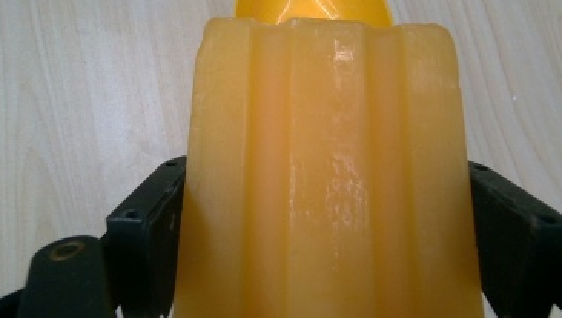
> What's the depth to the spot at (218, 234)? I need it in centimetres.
7.6
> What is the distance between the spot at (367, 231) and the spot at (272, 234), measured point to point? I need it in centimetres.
2.1
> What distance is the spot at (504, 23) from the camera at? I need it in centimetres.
22.2
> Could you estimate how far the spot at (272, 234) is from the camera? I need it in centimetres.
7.5
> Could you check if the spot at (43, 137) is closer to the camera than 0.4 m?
yes
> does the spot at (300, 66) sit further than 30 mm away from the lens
yes
